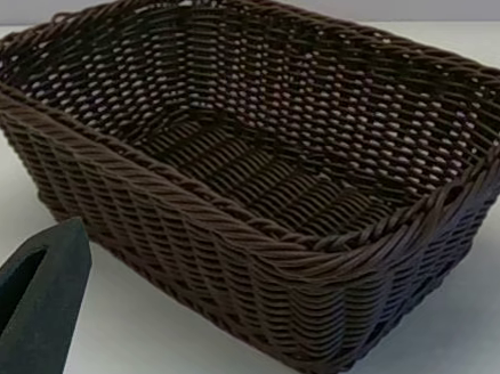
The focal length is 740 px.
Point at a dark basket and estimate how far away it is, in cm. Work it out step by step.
Location: (264, 163)
Edge pixels: (135, 271), (311, 12)
Size in the image = sqrt((311 - 135)^2 + (271 - 12)^2) = 313 px
True size ≈ 19.4 cm
Distance = focal length * true size / size in the image = 740 * 19.4 / 313 = 45.9 cm
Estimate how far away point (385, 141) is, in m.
0.454
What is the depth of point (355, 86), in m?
0.453
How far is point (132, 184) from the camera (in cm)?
33.5
